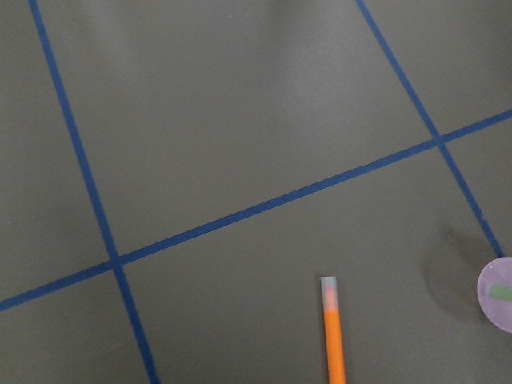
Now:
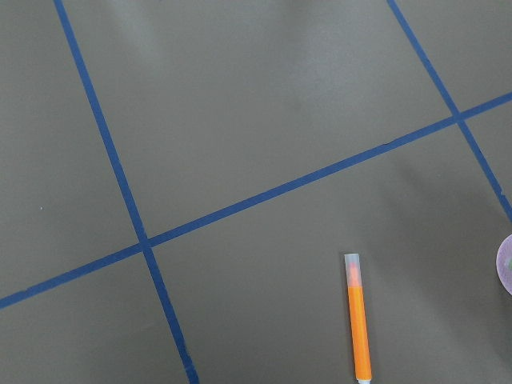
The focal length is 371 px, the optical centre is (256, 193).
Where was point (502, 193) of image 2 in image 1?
[483, 217]
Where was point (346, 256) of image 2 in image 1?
[323, 279]
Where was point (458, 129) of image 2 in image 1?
[439, 152]
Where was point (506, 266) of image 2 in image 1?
[486, 293]
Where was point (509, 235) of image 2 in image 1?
[490, 261]
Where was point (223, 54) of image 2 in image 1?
[204, 72]
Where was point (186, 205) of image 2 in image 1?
[159, 222]
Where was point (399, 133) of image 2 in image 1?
[379, 154]
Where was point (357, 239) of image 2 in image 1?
[334, 262]
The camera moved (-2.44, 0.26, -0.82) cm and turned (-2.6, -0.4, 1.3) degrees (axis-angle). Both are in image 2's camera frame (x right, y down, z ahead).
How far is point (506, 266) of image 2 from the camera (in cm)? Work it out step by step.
Match in image 1: (486, 293)
Lens distortion: small
Without the rotation = (486, 293) rotated by (2.6, 0.4, -1.3) degrees = (489, 270)
Disparity in x = 489 - 506 = -17 px
Pixels from centre = 489 - 256 = 233 px
Depth = (focal length * move right - pixels from centre * move ahead) / disparity = (371 * (-2.44) - 233 * (-0.82)) / (-17) = (-905.24 - (-191.06)) / (-17) = -714.18 / (-17) = 42.0 cm
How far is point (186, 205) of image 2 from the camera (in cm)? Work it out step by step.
Match in image 1: (159, 222)
Lens distortion: small
Without the rotation = (159, 222) rotated by (2.6, 0.4, -1.3) degrees = (163, 207)
Disparity in x = 163 - 186 = -23 px
Pixels from centre = 163 - 256 = -93 px
Depth = (focal length * move right - pixels from centre * move ahead) / disparity = (371 * (-2.44) - (-93) * (-0.82)) / (-23) = (-905.24 - 76.26) / (-23) = -981.5 / (-23) = 42.7 cm
